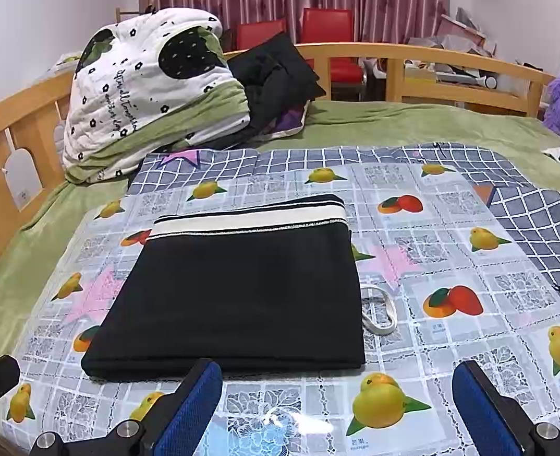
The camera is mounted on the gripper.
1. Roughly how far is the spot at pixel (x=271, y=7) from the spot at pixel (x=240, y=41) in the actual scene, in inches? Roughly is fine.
~14 in
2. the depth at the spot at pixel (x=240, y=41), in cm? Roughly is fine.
212 cm or so.
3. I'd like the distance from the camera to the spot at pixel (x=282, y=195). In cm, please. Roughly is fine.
It's about 62 cm away.
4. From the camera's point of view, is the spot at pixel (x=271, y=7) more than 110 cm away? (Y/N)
Y
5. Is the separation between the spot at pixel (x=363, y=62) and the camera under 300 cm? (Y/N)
Y
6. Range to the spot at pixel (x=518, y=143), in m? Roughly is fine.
The depth is 0.85 m.
